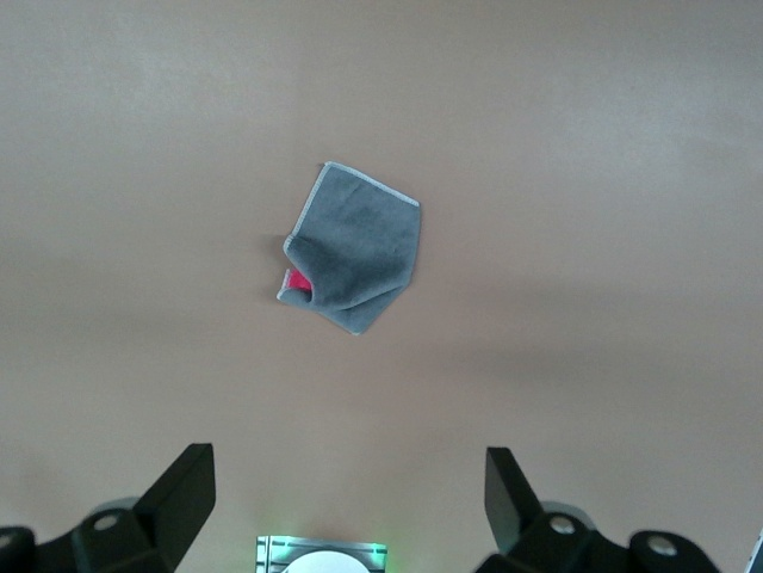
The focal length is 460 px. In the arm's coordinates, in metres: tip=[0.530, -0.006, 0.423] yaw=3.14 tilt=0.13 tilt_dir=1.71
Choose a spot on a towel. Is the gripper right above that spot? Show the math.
Towel: pixel (351, 247)
Where the gripper would land: (366, 255)
Error right in the picture ≈ -0.018 m
Error up in the picture ≈ 0.010 m
Picture right, in the arm's axes = (cos(yaw), sin(yaw)) = (cos(3.14), sin(3.14)) = (-1.000, 0.002)
Picture up, in the arm's axes = (-sin(yaw), cos(yaw)) = (-0.002, -1.000)
Move = error right * picture right + error up * picture up = -0.018 * (-1.000, 0.002) + 0.010 * (-0.002, -1.000) = (0.018, -0.010) m
Target = tip + move = (0.530, -0.006) + (0.018, -0.010) = (0.548, -0.016) m
Length of the move = sqrt(0.018^2 + (-0.010)^2) = 0.021 m
Lined up (within 0.02 m)? 0.021 >= 0.02, so no
